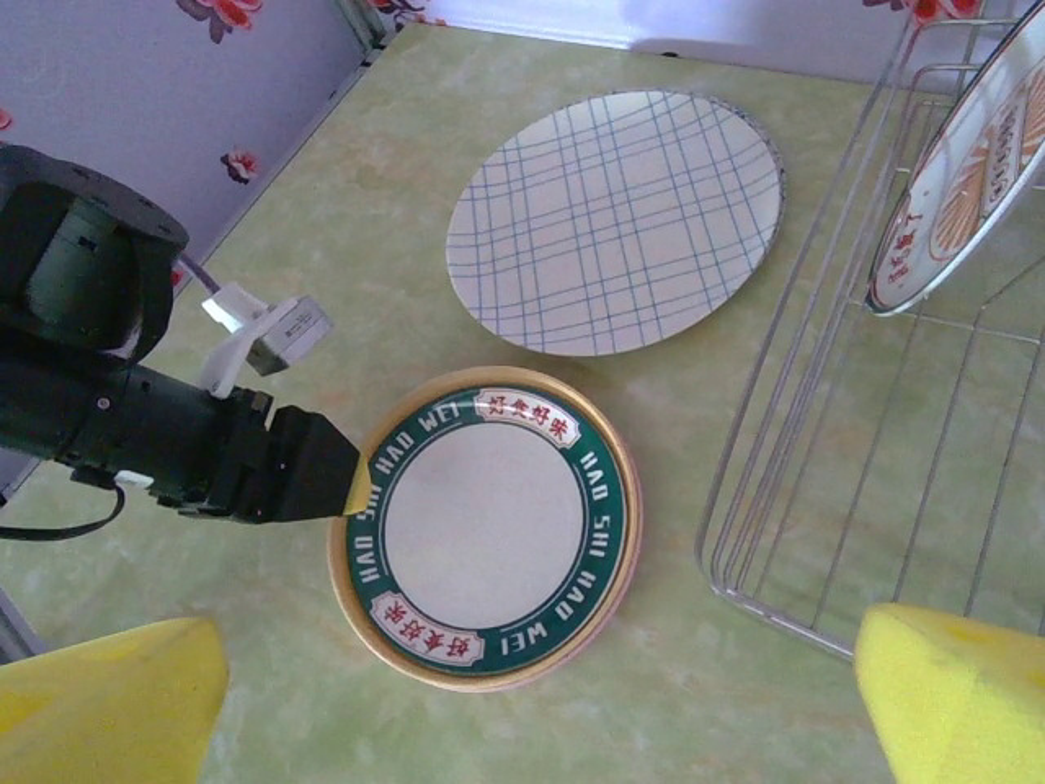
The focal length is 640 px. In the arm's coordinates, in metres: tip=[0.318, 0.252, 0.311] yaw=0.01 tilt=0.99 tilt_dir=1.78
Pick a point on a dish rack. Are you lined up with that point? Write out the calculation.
Dish rack: pixel (730, 485)
Where the gripper would land if lowered straight down: (709, 724)
Error right in the picture ≈ 0.033 m
Error up in the picture ≈ 0.129 m
Picture right, in the arm's axes = (cos(yaw), sin(yaw)) = (cos(0.01), sin(0.01)) = (1.000, 0.010)
Picture up, in the arm's axes = (-sin(yaw), cos(yaw)) = (-0.010, 1.000)
Move = error right × picture right + error up × picture up = 0.033 × (1.000, 0.010) + 0.129 × (-0.010, 1.000) = (0.032, 0.129) m
New position = tip + move = (0.318, 0.252) + (0.032, 0.129) = (0.350, 0.381) m
Length of the move = √(0.032² + 0.129²) = 0.133 m
Lined up (within 0.02 m)? 0.133 ≥ 0.02, so no
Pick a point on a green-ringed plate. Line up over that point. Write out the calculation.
Green-ringed plate: pixel (485, 528)
Where the gripper would land if lowered straight down: (709, 724)
Error right in the picture ≈ -0.119 m
Error up in the picture ≈ 0.115 m
Picture right, in the arm's axes = (cos(yaw), sin(yaw)) = (cos(0.01), sin(0.01)) = (1.000, 0.010)
Picture up, in the arm's axes = (-sin(yaw), cos(yaw)) = (-0.010, 1.000)
Move = error right × picture right + error up × picture up = -0.119 × (1.000, 0.010) + 0.115 × (-0.010, 1.000) = (-0.120, 0.114) m
New position = tip + move = (0.318, 0.252) + (-0.120, 0.114) = (0.198, 0.366) m
Length of the move = √((-0.120)² + 0.114²) = 0.166 m
Already lined up (within 0.02 m)? 0.166 ≥ 0.02, so no
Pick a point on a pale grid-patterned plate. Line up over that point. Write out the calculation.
Pale grid-patterned plate: pixel (616, 221)
Where the gripper would land if lowered straight down: (709, 724)
Error right in the picture ≈ -0.012 m
Error up in the picture ≈ 0.340 m
Picture right, in the arm's axes = (cos(yaw), sin(yaw)) = (cos(0.01), sin(0.01)) = (1.000, 0.010)
Picture up, in the arm's axes = (-sin(yaw), cos(yaw)) = (-0.010, 1.000)
Move = error right × picture right + error up × picture up = -0.012 × (1.000, 0.010) + 0.340 × (-0.010, 1.000) = (-0.015, 0.340) m
New position = tip + move = (0.318, 0.252) + (-0.015, 0.340) = (0.303, 0.592) m
Length of the move = √((-0.015)² + 0.340²) = 0.340 m
Already lined up (within 0.02 m)? 0.340 ≥ 0.02, so no
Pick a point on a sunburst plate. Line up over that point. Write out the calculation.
Sunburst plate: pixel (964, 180)
Where the gripper would land if lowered straight down: (709, 724)
Error right in the picture ≈ 0.187 m
Error up in the picture ≈ 0.257 m
Picture right, in the arm's axes = (cos(yaw), sin(yaw)) = (cos(0.01), sin(0.01)) = (1.000, 0.010)
Picture up, in the arm's axes = (-sin(yaw), cos(yaw)) = (-0.010, 1.000)
Move = error right × picture right + error up × picture up = 0.187 × (1.000, 0.010) + 0.257 × (-0.010, 1.000) = (0.184, 0.259) m
New position = tip + move = (0.318, 0.252) + (0.184, 0.259) = (0.502, 0.511) m
Length of the move = √(0.184² + 0.259²) = 0.318 m
Already lined up (within 0.02 m)? 0.318 ≥ 0.02, so no
